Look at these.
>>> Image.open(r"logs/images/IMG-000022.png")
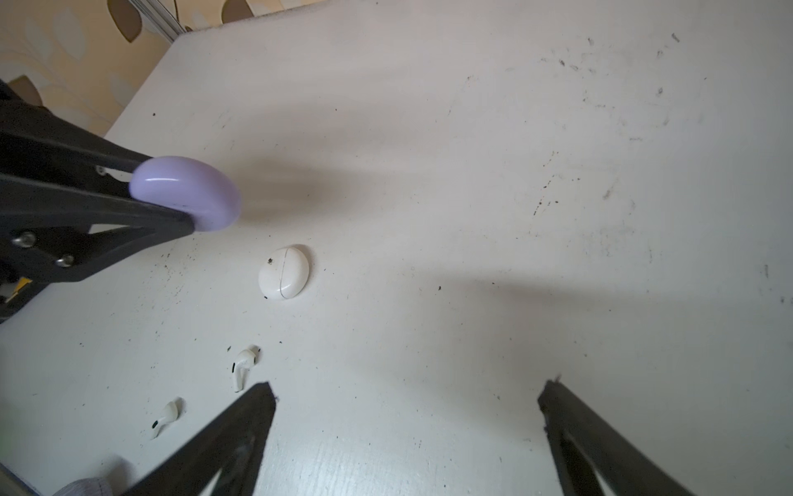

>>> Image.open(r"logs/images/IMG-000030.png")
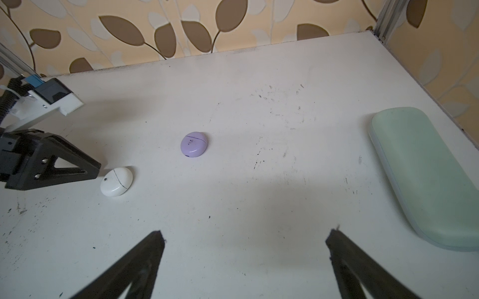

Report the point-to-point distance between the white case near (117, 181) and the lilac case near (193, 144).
5.5 inches

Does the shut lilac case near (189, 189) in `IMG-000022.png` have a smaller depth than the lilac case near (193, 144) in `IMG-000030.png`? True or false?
True

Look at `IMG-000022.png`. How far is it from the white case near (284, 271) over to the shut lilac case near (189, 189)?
5.2 inches

